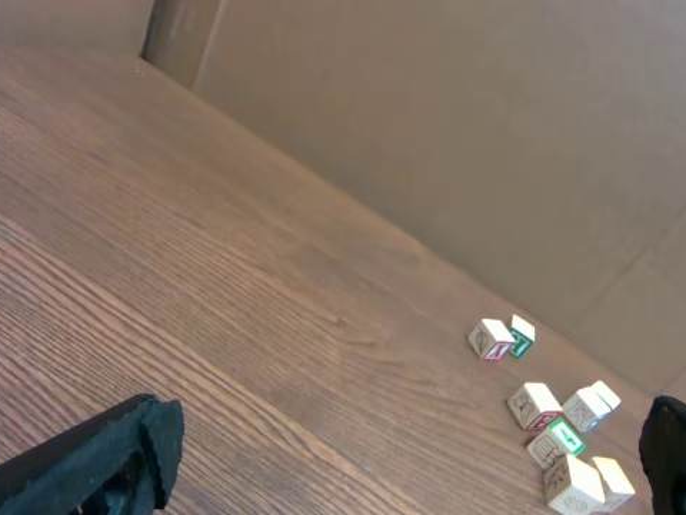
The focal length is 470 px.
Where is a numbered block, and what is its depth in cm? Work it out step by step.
Position in the image: (572, 479)
Endpoints: (545, 491), (600, 479)
Apparent size = √((600 - 545)² + (491 - 479)²) = 56 px
True size ≈ 4.2 cm
Depth = focal length · true size / apparent size = 470 · 4.2 / 56 = 35.2 cm
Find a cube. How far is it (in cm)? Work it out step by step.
Position in the image: (533, 405)
Endpoints: (517, 419), (551, 394)
Apparent size = √((551 - 517)² + (419 - 394)²) = 42 px
True size ≈ 3.8 cm
Depth = focal length · true size / apparent size = 470 · 3.8 / 42 = 42.5 cm
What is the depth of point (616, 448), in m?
0.471
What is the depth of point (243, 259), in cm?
40.8
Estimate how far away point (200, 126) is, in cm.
57.9
